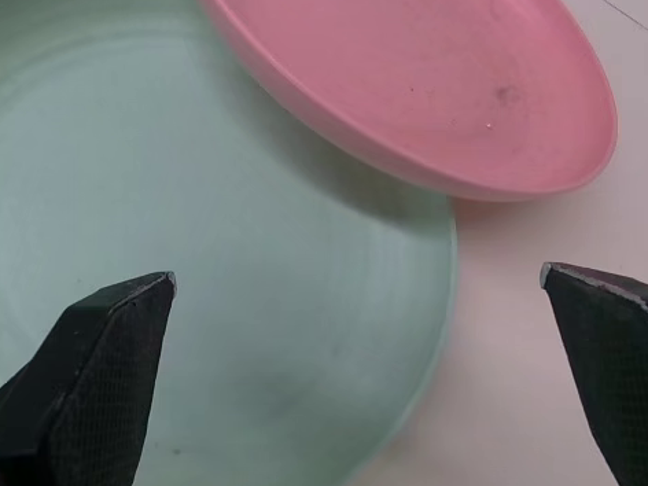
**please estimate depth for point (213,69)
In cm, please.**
20.5 centimetres or so.

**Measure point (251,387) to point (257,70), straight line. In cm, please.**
The distance is about 9.8 centimetres.

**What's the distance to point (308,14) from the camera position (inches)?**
8.6 inches, roughly.

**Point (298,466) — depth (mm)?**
It's roughly 163 millimetres from the lens.

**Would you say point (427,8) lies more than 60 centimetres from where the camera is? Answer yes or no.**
no

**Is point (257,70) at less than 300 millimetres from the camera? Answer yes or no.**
yes

